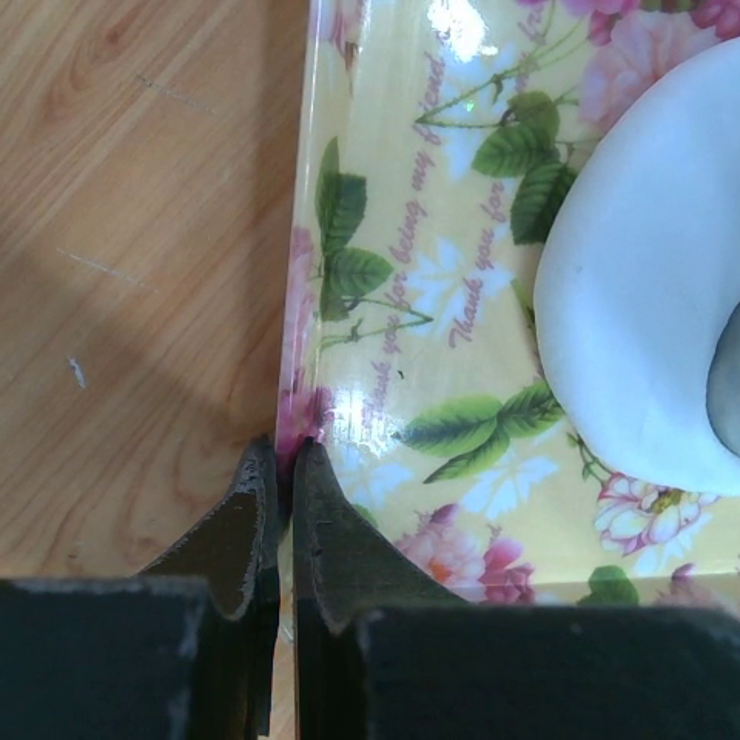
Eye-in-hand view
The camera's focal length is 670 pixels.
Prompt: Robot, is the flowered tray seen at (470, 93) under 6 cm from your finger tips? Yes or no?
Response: No.

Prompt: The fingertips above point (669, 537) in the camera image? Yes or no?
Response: Yes.

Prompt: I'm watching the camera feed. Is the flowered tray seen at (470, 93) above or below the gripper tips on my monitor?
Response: Above.

